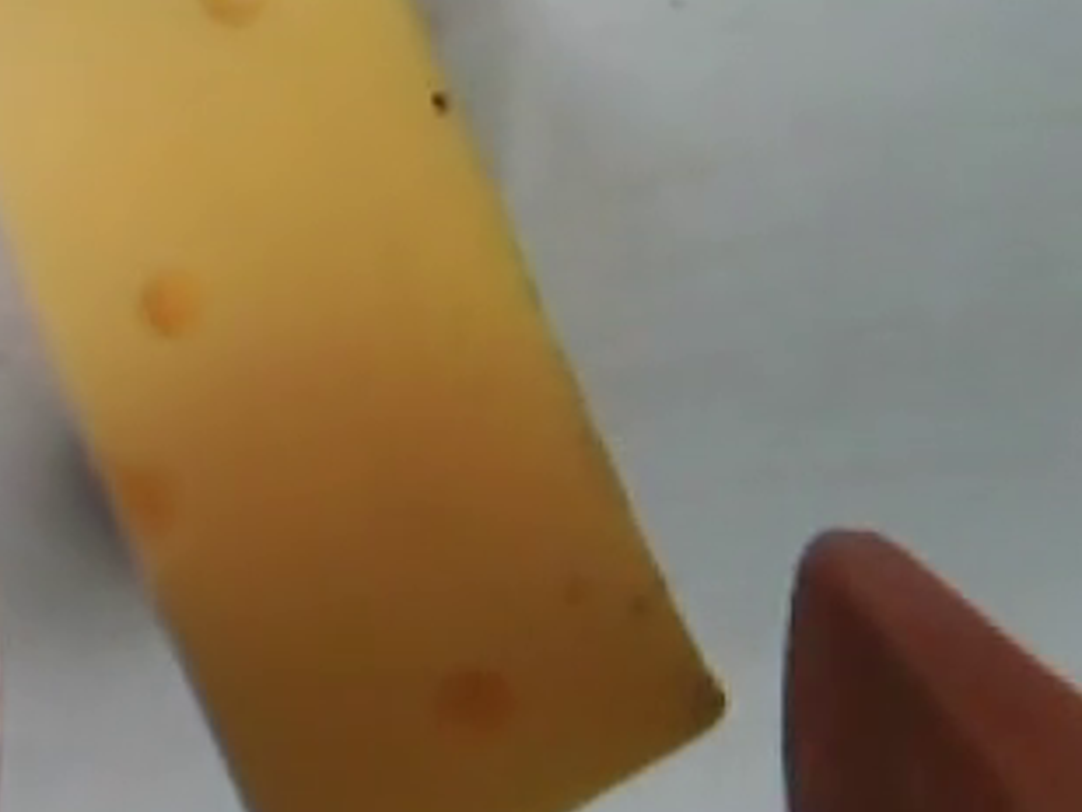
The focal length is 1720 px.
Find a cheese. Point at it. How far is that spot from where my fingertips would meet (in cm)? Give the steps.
Where the fingertips would meet: pixel (394, 672), depth ≈ 12.0 cm
Cheese: pixel (432, 642), depth ≈ 10.8 cm
Forward = object depth - fingertip depth = 10.8 - 12.0 = -1.2 cm
Right of the fingertips ≈ 0.2 cm
Down from the fingertips ≈ -0.5 cm
Distance = sqrt(forward^2 + right^2 + down^2) = sqrt((-1.2)^2 + 0.2^2 + (-0.5)^2) = 1.3 cm
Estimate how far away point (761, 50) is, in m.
0.151
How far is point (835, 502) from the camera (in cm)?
18.1
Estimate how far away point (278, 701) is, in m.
0.108
